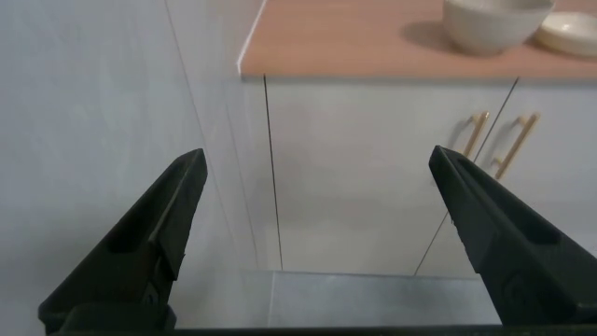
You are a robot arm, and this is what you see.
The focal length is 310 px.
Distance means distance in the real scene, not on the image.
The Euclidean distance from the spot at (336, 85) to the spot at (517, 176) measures 39.4 centimeters.
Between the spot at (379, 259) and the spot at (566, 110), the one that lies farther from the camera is the spot at (379, 259).
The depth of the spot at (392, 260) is 77.7 centimeters.
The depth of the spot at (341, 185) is 59.6 centimeters.
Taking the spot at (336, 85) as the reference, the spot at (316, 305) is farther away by 49.0 centimeters.
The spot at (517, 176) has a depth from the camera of 56.1 centimeters.
